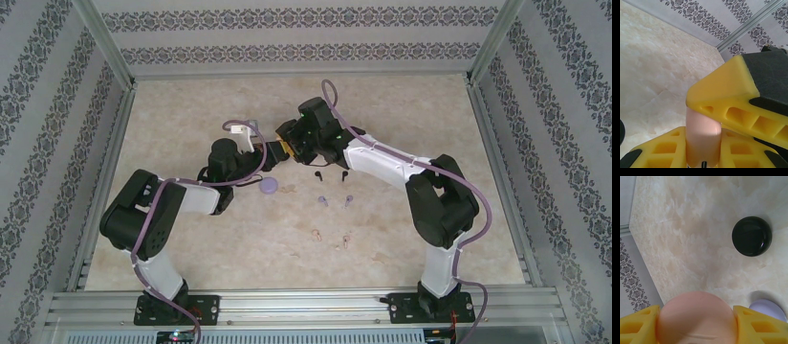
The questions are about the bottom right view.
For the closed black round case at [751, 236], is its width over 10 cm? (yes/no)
no

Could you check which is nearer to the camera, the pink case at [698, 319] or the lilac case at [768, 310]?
the pink case

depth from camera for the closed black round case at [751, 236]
about 15.9 cm

